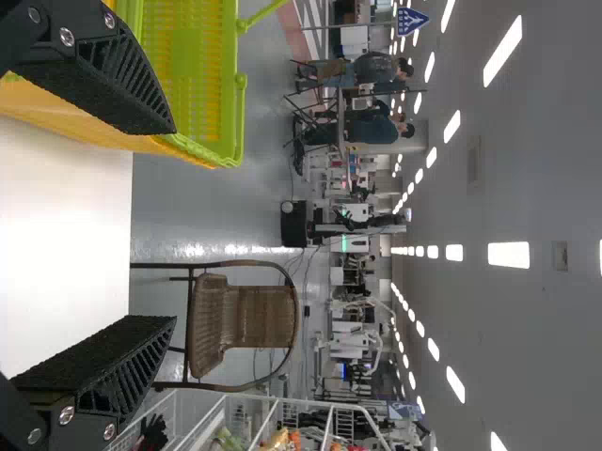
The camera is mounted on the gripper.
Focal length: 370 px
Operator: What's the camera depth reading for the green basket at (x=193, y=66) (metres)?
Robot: 0.55 m
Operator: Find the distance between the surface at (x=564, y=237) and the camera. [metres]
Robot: 3.11 m
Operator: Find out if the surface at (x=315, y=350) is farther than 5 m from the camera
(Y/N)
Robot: Y
